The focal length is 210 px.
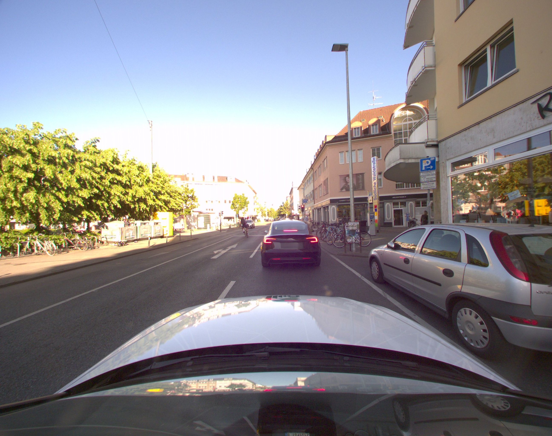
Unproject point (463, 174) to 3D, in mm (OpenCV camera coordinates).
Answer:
(7317, -1673, 8241)

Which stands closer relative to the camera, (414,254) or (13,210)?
(414,254)

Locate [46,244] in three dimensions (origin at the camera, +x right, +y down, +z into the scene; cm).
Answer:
(-1162, 136, 1029)

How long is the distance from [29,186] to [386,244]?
1603 centimetres

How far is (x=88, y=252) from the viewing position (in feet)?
36.5

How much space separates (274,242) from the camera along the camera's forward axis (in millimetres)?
5914

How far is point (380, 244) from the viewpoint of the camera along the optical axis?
4.75 m

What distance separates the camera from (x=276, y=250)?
585 cm

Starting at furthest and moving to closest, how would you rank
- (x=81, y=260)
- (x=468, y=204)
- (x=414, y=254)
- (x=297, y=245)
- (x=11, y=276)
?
(x=81, y=260) → (x=468, y=204) → (x=11, y=276) → (x=297, y=245) → (x=414, y=254)

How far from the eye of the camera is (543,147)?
521 cm

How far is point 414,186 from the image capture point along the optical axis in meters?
24.0

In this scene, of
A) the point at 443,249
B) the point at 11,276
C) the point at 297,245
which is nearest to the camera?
the point at 443,249

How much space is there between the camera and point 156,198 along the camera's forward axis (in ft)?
63.9

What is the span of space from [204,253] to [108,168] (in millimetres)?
10676

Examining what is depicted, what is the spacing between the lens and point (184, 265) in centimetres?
700

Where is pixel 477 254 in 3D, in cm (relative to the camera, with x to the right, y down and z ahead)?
(229, 44, 239)

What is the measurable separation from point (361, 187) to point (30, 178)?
89.7 feet

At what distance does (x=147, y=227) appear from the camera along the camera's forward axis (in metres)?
16.8

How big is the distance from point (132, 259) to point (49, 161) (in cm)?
806

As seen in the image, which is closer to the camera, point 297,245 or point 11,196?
point 297,245

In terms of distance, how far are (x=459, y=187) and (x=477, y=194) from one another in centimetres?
83

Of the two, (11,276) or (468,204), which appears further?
(468,204)

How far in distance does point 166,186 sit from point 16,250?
11.2m
